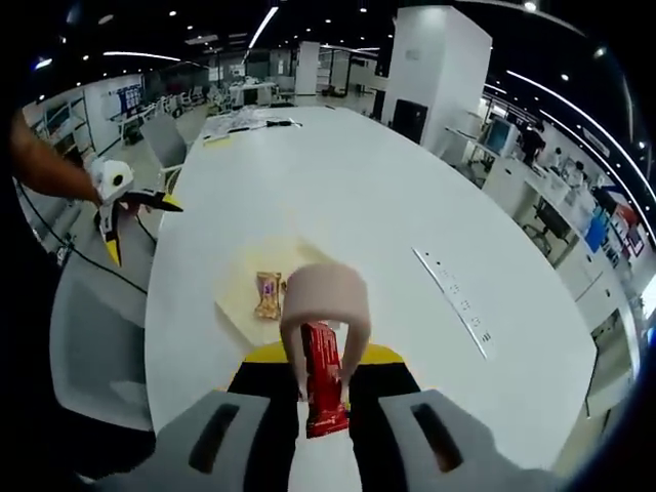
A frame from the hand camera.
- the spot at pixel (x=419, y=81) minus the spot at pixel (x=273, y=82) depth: -2.79 metres
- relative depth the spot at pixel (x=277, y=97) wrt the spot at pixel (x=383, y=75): 2.20 metres
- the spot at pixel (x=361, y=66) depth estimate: 4.62 metres
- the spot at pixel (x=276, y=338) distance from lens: 0.30 metres
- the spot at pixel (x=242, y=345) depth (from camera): 0.29 metres
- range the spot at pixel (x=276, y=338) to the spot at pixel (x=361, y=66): 7.08 metres
